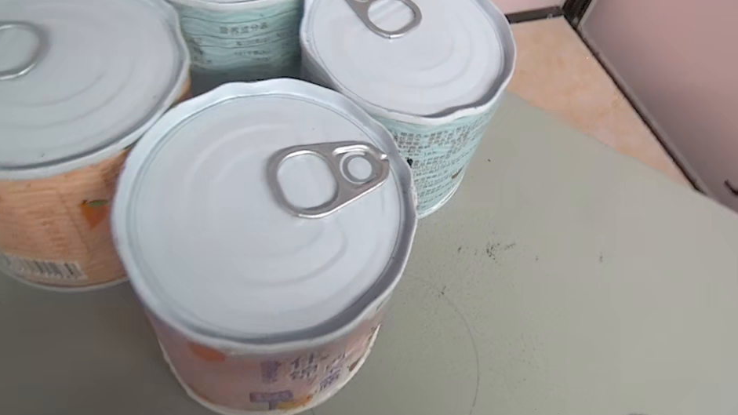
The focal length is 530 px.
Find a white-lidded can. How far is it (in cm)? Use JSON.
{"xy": [266, 193], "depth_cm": 13.4}
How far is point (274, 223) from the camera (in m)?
0.130
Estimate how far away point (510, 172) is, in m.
0.232
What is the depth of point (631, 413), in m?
0.183
